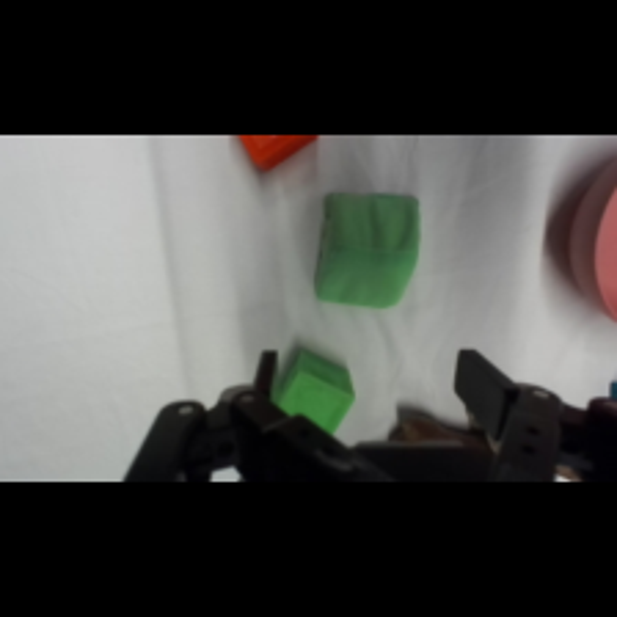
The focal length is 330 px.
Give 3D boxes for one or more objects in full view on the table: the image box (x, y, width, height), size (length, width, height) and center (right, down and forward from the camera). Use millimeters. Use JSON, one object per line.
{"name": "bright green block", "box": [317, 193, 104, 115], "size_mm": [96, 80, 42], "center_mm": [50, -49, 287]}

